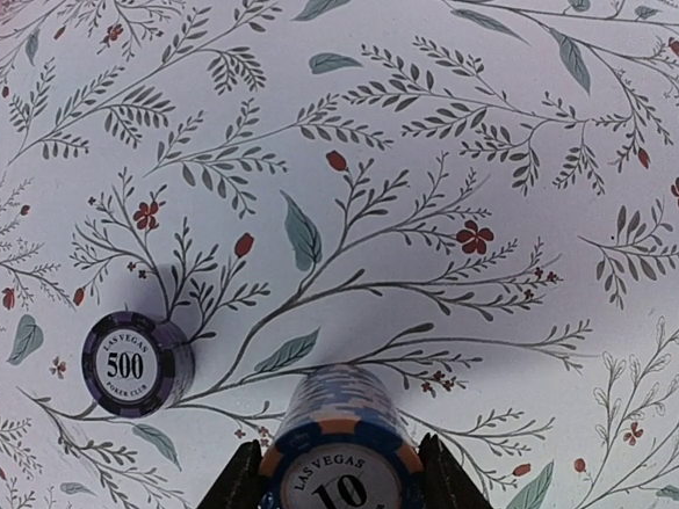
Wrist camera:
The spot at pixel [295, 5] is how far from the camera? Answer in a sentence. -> The spot at pixel [295, 5] sits about 16.8 centimeters away.
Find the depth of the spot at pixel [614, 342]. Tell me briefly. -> Looks like 14.5 centimeters.
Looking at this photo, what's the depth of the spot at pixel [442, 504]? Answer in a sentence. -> The spot at pixel [442, 504] sits about 6.7 centimeters away.
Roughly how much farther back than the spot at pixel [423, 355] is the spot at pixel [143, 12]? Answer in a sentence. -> The gap is 2.3 centimeters.
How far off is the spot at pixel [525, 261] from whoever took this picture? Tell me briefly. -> Depth: 15.1 centimeters.
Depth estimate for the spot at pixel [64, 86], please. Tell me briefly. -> Approximately 16.8 centimeters.
